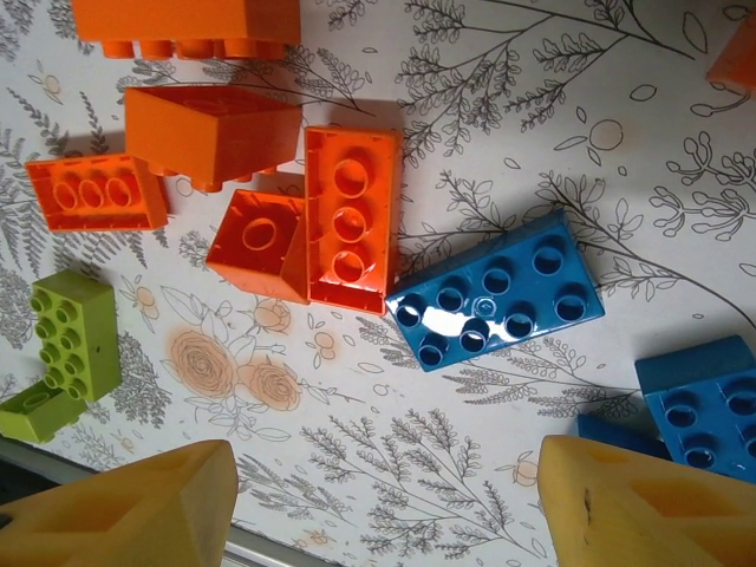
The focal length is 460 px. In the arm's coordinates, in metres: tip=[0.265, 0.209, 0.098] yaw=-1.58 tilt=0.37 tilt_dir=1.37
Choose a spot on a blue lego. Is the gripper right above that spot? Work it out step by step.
Blue lego: pixel (496, 307)
Spot straight below the gripper: (456, 320)
Gap right in the image ≈ 0.013 m
Gap up in the image ≈ 0.006 m
Image right, in the arm's axes = (cos(yaw), sin(yaw)) = (cos(-1.58), sin(-1.58)) = (-0.009, -1.000)
Image up, in the arm's axes = (-sin(yaw), cos(yaw)) = (1.000, -0.009)
Move = gap right · image right + gap up · image up = 0.013 · (-0.009, -1.000) + 0.006 · (1.000, -0.009) = (0.006, -0.013) m
Goal = tip + move = (0.265, 0.209) + (0.006, -0.013) = (0.271, 0.196) m
Length of the move = √(0.006² + (-0.013)²) = 0.014 m
Lined up (within 0.02 m)? 0.014 < 0.02, so yes
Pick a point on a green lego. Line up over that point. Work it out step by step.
Green lego: pixel (73, 341)
Spot straight below the gripper: (456, 320)
Gap right in the image ≈ -0.186 m
Gap up in the image ≈ -0.038 m
Image right, in the arm's axes = (cos(yaw), sin(yaw)) = (cos(-1.58), sin(-1.58)) = (-0.009, -1.000)
Image up, in the arm's axes = (-sin(yaw), cos(yaw)) = (1.000, -0.009)
Move = gap right · image right + gap up · image up = -0.186 · (-0.009, -1.000) + (-0.038) · (1.000, -0.009) = (-0.036, 0.186) m
Goal = tip + move = (0.265, 0.209) + (-0.036, 0.186) = (0.229, 0.395) m
Length of the move = √((-0.036)² + 0.186²) = 0.189 m
Lined up already (within 0.02 m)? 0.189 ≥ 0.02, so no
